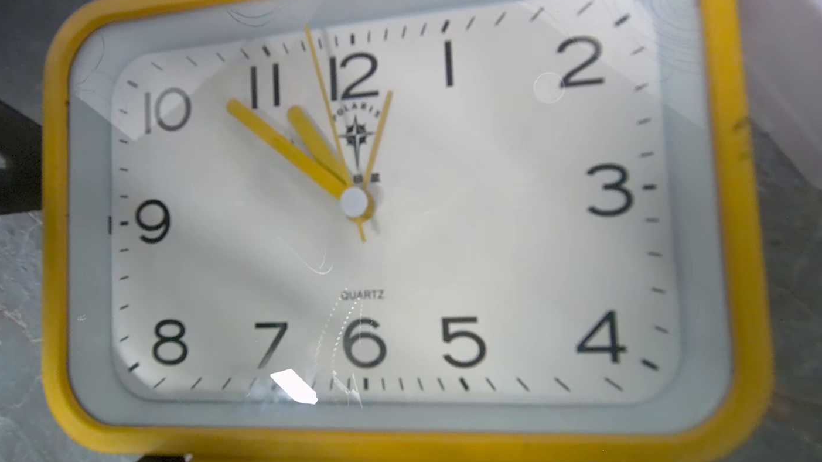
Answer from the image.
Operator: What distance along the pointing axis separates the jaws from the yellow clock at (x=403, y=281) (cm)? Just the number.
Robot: 1.1
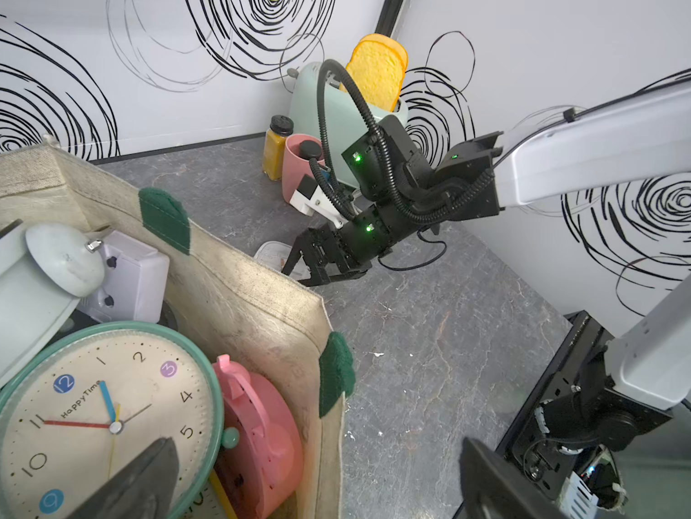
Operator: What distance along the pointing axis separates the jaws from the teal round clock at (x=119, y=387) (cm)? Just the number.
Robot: 8.2
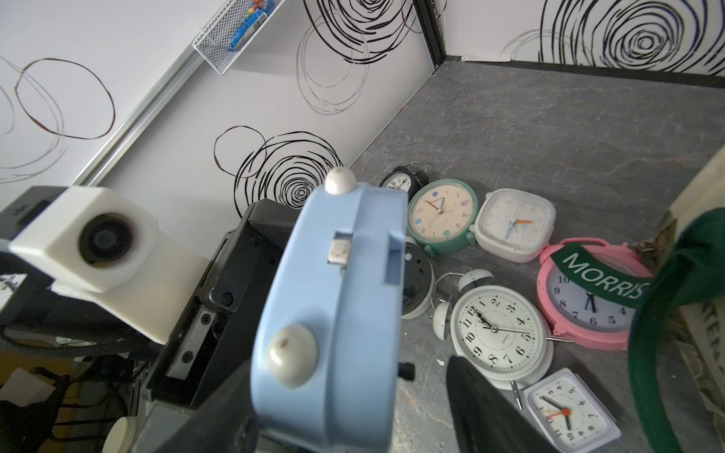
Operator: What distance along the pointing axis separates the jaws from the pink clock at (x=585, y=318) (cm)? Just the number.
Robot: 15.3
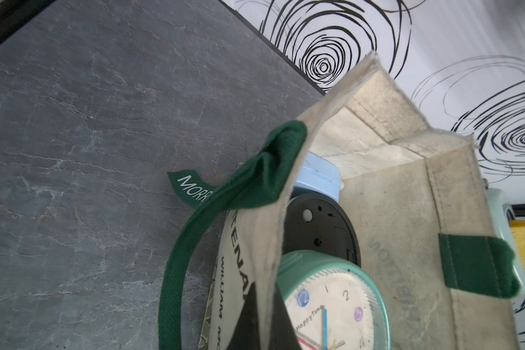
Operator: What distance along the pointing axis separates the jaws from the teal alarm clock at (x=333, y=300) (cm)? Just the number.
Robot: 3.0
